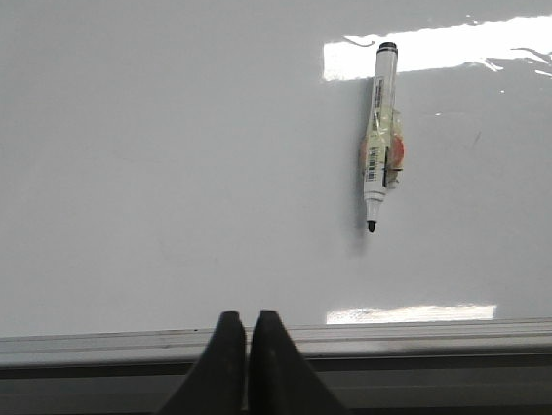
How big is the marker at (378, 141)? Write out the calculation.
Actual size ≈ 13.8 cm
Edge pixels: (372, 232), (385, 42)
Apparent size = sqrt((385 - 372)^2 + (232 - 42)^2) = 190 px
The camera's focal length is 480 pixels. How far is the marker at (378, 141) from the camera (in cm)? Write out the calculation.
Distance from the camera = focal length * actual size / apparent size = 480 * 13.8 / 190 = 34.9 cm
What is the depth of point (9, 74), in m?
0.395
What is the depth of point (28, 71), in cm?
39.4
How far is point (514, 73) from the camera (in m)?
0.358
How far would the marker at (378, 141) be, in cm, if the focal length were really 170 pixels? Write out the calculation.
Distance from the camera = focal length * actual size / apparent size = 170 * 13.8 / 190 = 12.3 cm
